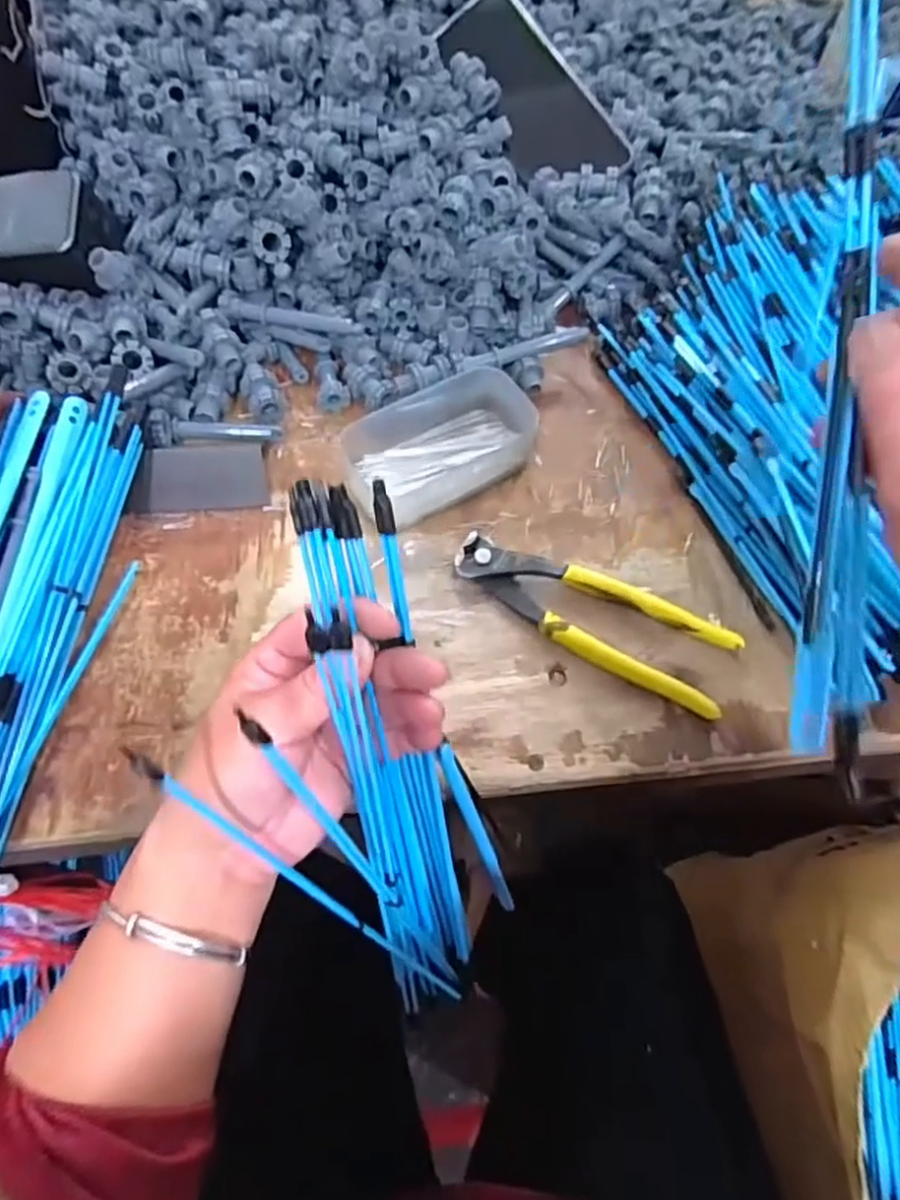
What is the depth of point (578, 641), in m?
0.39
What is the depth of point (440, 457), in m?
0.43
